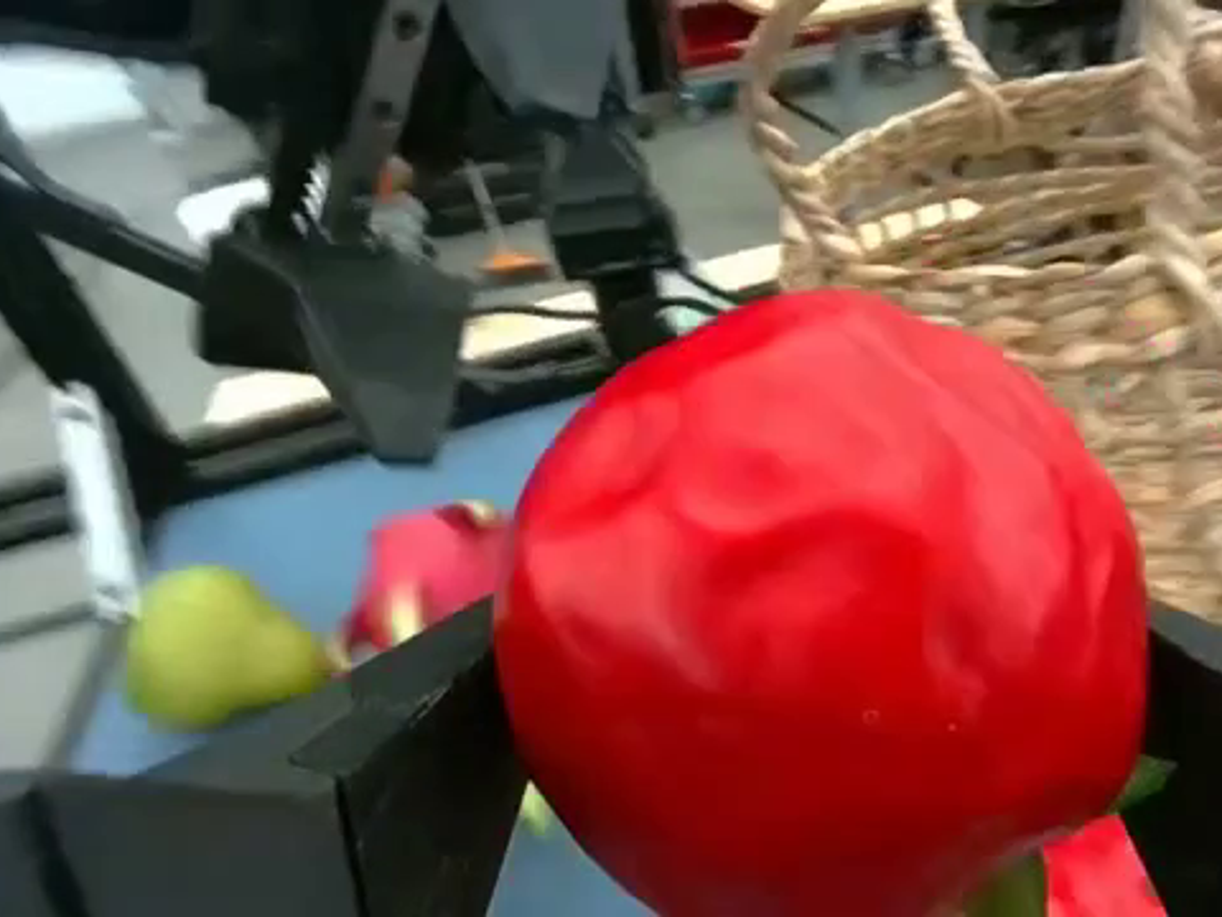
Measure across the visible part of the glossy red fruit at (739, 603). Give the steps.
Real size ≈ 5.7 cm
Endpoints: (500, 603), (1144, 603)
Apparent size = 1144 - 500 = 644 px
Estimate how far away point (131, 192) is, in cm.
362.7
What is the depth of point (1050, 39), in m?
2.985
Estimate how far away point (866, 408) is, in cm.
6.5
